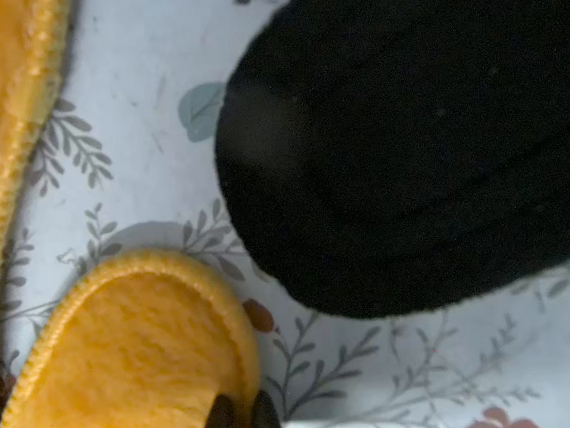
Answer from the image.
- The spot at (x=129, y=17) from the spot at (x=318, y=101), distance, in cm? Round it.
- 5 centimetres
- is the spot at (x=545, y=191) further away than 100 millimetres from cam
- no
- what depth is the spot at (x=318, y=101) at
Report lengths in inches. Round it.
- 3 inches
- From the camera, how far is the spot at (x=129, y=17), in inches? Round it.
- 3 inches
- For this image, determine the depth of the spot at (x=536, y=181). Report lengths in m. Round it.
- 0.07 metres
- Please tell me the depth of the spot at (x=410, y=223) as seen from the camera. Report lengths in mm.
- 74 millimetres
